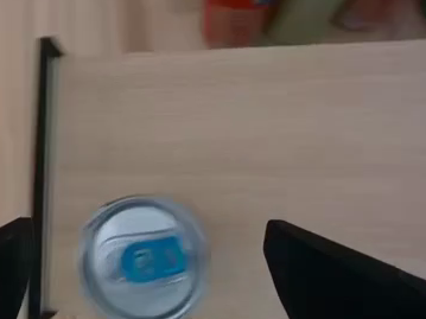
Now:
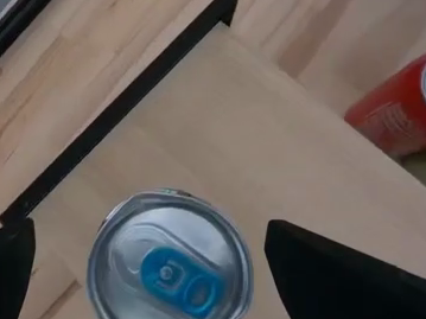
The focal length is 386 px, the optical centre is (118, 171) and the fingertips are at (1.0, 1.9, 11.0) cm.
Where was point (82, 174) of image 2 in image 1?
[56, 242]
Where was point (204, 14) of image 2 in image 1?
[42, 61]
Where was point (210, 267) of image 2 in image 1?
[166, 232]
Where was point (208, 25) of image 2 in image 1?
[44, 68]
